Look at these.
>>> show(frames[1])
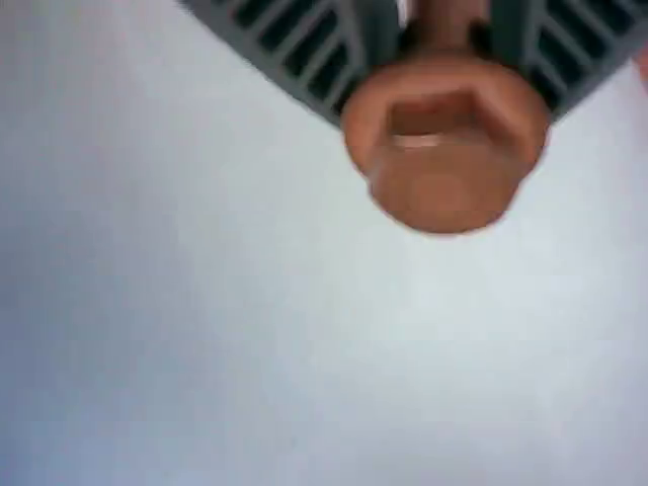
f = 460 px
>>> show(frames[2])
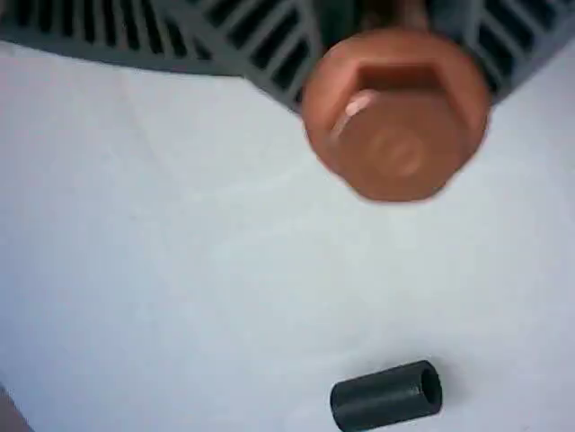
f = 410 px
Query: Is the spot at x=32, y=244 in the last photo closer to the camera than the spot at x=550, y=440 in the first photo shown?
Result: Yes.
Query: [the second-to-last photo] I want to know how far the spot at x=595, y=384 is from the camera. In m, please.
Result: 0.244 m.
